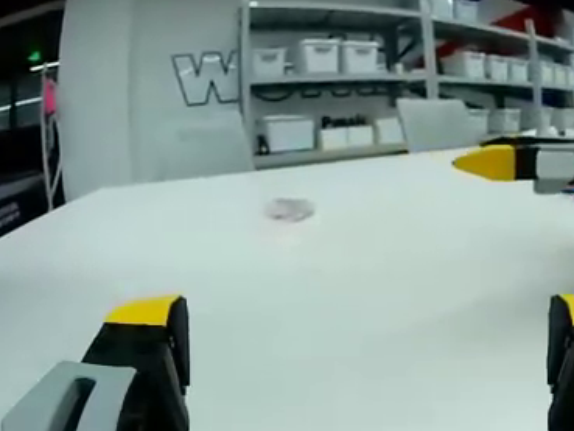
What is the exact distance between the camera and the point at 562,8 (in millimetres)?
2904

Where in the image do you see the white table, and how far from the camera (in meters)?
(377, 266), 0.331 meters

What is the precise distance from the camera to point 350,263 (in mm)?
351

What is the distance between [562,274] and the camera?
22.0 centimetres

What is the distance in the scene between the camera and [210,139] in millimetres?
1463

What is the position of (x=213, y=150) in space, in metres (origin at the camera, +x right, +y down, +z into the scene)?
(-0.340, -0.283, 1.464)

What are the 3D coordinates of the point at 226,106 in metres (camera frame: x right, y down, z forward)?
(-0.542, -0.890, 2.671)

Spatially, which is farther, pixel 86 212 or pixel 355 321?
pixel 86 212

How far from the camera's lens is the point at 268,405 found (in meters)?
0.17

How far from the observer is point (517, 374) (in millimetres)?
142

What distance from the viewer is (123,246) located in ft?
1.54

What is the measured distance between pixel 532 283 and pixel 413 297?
108 mm

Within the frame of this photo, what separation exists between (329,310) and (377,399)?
108 mm

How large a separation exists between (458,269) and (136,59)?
2.88 m

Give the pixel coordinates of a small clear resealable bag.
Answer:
[290,207]

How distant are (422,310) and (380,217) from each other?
0.28 m

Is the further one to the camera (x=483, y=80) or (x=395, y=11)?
(x=483, y=80)

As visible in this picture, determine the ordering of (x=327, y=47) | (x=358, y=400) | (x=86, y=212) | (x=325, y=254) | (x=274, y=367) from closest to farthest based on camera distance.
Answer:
(x=358, y=400), (x=274, y=367), (x=325, y=254), (x=86, y=212), (x=327, y=47)

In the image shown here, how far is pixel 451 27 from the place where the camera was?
8.049 ft
